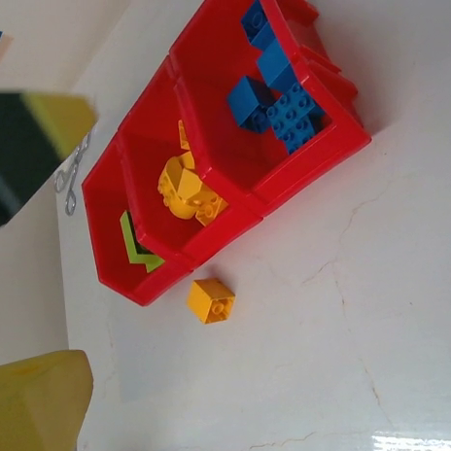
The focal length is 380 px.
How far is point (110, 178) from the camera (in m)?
0.48
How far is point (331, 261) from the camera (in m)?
0.33
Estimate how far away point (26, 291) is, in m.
0.79
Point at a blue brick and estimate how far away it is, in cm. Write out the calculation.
Position in the image: (279, 75)
Edge pixels: (265, 50), (287, 90)
Size in pixels = √((287 − 265)² + (90 − 50)²) = 46 px
Real size ≈ 3.9 cm
Depth = focal length × real size / size in pixels = 380 × 3.9 / 46 = 32.2 cm
